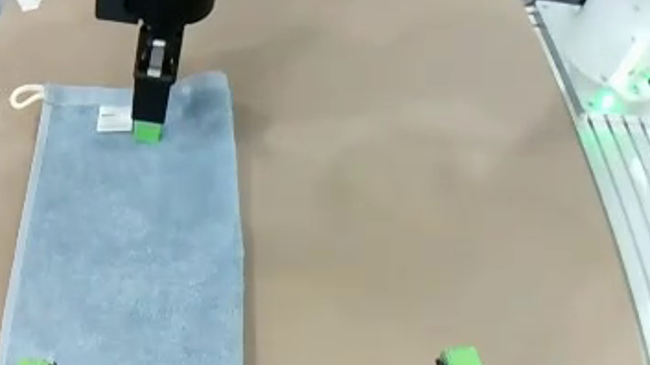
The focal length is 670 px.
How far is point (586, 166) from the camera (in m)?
0.575
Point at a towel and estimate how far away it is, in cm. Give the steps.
Pixel: (127, 270)
Edges: (11, 282), (242, 282)
Apparent size = 242 - 11 = 231 px
True size ≈ 17.6 cm
Distance from the camera = focal length · true size / apparent size = 670 · 17.6 / 231 = 51.0 cm
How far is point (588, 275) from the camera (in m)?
0.502
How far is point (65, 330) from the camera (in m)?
0.465
